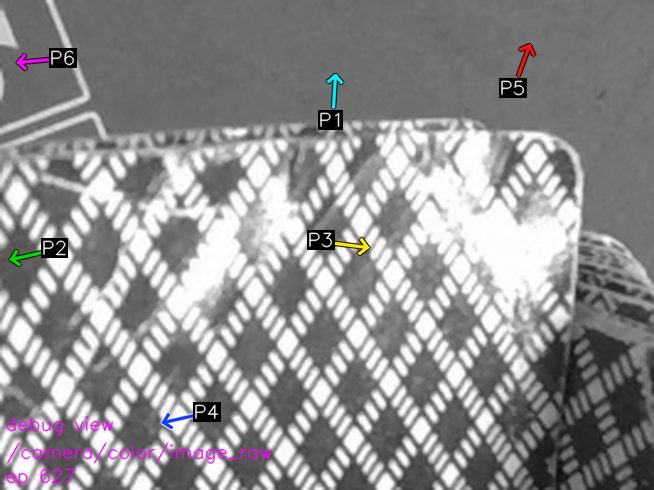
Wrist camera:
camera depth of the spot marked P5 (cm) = 23.8
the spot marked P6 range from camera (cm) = 21.4
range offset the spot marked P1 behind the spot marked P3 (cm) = 17.9
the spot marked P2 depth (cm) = 4.0
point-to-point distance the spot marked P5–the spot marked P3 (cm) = 20.0
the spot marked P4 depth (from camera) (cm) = 4.6
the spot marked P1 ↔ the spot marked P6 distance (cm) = 7.4
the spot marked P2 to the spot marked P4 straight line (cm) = 1.1
